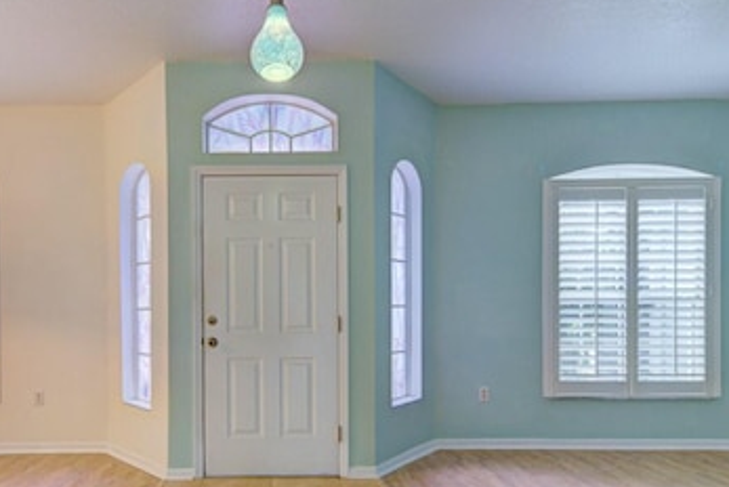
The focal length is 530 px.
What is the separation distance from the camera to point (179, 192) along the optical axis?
141 inches

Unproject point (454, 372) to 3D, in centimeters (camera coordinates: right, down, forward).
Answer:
(72, 111, 456)

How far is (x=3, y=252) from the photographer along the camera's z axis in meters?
3.97

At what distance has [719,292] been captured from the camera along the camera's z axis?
486 centimetres

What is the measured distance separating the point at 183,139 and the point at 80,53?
84 centimetres

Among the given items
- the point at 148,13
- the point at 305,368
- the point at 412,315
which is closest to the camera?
the point at 148,13

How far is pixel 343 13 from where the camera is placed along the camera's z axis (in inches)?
125

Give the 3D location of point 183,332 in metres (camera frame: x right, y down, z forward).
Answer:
(-1.27, 0.62, 3.48)

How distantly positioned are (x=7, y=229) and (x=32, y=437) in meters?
1.74

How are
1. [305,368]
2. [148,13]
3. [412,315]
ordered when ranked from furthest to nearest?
[412,315] > [305,368] > [148,13]

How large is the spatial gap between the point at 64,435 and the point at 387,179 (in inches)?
130

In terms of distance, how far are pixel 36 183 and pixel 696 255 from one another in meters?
5.47

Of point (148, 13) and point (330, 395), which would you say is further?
point (330, 395)

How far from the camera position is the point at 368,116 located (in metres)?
3.84

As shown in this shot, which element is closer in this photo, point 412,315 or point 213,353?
point 213,353

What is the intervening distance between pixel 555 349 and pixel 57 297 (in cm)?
417

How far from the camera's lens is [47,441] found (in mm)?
3877

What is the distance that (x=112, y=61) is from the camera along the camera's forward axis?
3.53 m

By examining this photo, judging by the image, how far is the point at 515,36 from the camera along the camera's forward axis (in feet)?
11.9

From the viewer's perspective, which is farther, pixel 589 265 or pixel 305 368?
pixel 589 265

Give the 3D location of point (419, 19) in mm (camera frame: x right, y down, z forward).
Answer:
(271, -1270, 3324)

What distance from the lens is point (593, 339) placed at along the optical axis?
4721 millimetres

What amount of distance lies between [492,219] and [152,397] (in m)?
3.10
